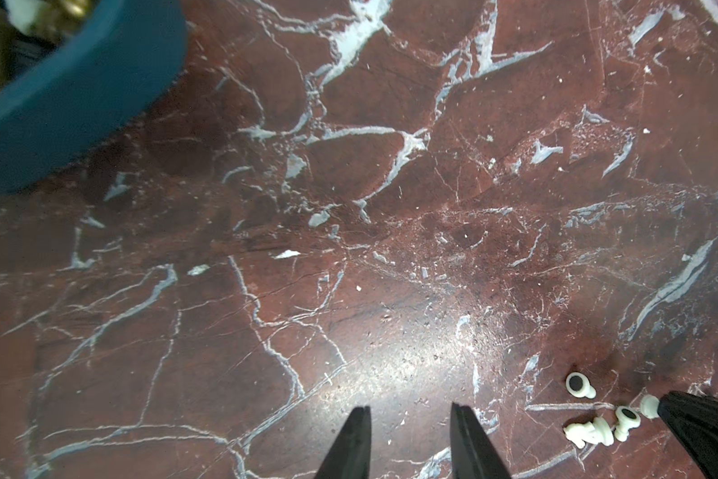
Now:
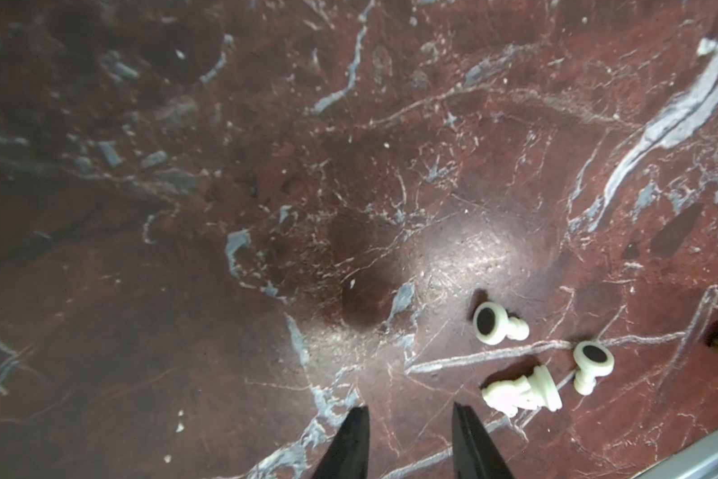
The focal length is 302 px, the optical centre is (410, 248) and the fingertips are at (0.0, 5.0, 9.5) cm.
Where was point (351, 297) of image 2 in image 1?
[507, 358]
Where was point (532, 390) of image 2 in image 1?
[595, 430]
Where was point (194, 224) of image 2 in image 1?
[447, 308]
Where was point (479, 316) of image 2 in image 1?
[570, 379]
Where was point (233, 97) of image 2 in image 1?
[480, 255]
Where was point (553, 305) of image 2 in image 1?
[607, 380]
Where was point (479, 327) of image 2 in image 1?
[570, 386]
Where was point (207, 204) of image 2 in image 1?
[456, 300]
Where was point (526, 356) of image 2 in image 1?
[589, 410]
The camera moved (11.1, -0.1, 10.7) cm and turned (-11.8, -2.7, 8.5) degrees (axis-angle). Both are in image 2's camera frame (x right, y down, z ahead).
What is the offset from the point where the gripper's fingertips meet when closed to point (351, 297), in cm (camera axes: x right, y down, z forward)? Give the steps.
Match in image 1: (507, 358)
Lens distortion: small
Corrected for the turn = (507, 358) rotated by (11.8, 2.7, -8.5) degrees = (528, 277)
Shift in x = 528 - 351 = 177 px
Pixels from centre = 528 - 410 = 118 px
Depth = (focal length * move right - pixels from centre * move ahead) / shift = (302 * 11.1 - 118 * 10.7) / 177 = (3352.2 - 1262.6) / 177 = 2089.6 / 177 = 11.8 cm
Right of the camera = (x - centre x) * depth / focal length = (351 - 410) * 11.8 / 302 = -2.3 cm
Down from the camera = (y - centre y) * depth / focal length = (297 - 248) * 11.8 / 302 = 1.9 cm
From the fingertips = (right, down, depth) - fingertips = (-2.3, 1.9, 11.8) - (0.0, 5.0, 9.5) = (-2.3, -3.1, 2.3) cm
Between the fingers? no
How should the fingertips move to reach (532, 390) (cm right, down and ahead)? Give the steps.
Match in image 1: (595, 430)
Lens distortion: small
Corrected for the turn = (595, 430) rotated by (11.8, 2.7, -8.5) degrees = (617, 330)
Shift in x = 617 - 532 = 85 px
Pixels from centre = 617 - 410 = 207 px
Depth = (focal length * move right - pixels from centre * move ahead) / shift = (302 * 11.1 - 207 * 10.7) / 85 = (3352.2 - 2214.9) / 85 = 1137.3 / 85 = 13.4 cm
Right of the camera ≈ 5.4 cm
Down from the camera ≈ 5.9 cm
From the fingertips = (right, down, depth) - fingertips = (5.4, 5.9, 13.4) - (0.0, 5.0, 9.5) = (5.4, 0.9, 3.9) cm
Between the fingers? no
